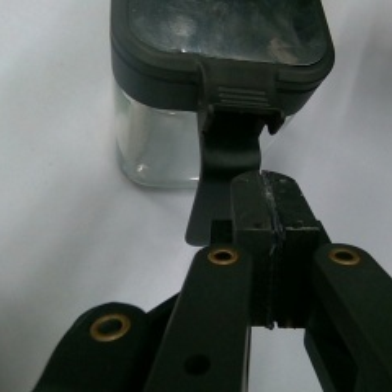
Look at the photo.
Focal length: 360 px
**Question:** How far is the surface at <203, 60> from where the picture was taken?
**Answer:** 10.3 cm.

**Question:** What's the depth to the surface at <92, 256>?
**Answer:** 16.2 cm.

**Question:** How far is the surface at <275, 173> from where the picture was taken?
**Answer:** 9.6 cm.

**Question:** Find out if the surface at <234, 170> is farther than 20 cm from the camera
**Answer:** Nope.

